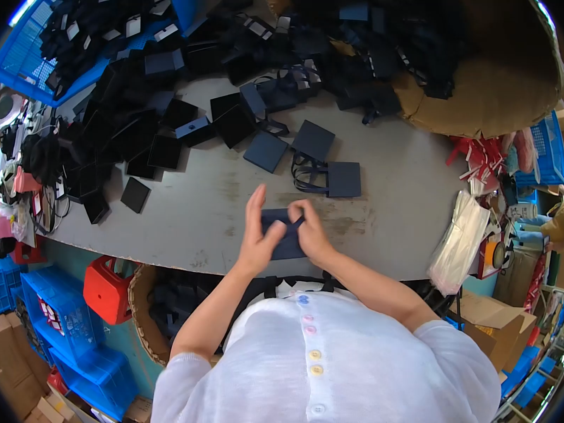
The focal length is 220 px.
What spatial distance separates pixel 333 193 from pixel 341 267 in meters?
0.235

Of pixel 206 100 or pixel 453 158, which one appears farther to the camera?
pixel 453 158

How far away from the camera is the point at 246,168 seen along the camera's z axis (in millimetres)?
565

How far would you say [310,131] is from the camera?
0.542 m

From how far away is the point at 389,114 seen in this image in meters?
0.581

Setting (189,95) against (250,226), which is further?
(189,95)

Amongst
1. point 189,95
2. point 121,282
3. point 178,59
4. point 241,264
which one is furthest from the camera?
point 121,282

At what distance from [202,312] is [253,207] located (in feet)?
0.673

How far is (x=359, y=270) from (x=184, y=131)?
49.1 cm

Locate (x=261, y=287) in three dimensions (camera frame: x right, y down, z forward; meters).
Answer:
(-0.044, 0.160, 0.443)

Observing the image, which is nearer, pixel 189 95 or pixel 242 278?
pixel 242 278

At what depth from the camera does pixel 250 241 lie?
347mm

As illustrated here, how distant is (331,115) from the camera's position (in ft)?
1.893

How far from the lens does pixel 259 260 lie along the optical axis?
0.334 meters

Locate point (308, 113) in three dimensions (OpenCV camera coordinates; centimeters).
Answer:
(7.2, -27.7, 57.0)

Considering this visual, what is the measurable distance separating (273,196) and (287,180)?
0.056m

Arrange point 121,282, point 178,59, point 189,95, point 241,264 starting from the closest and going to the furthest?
point 241,264, point 178,59, point 189,95, point 121,282

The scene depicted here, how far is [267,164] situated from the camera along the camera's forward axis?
1.801 ft

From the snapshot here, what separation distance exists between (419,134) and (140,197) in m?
0.897

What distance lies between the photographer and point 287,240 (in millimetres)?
381

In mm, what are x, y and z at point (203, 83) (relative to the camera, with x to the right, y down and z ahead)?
(-238, -387, 548)

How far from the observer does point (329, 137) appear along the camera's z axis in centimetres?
54.9

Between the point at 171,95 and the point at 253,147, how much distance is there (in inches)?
12.16
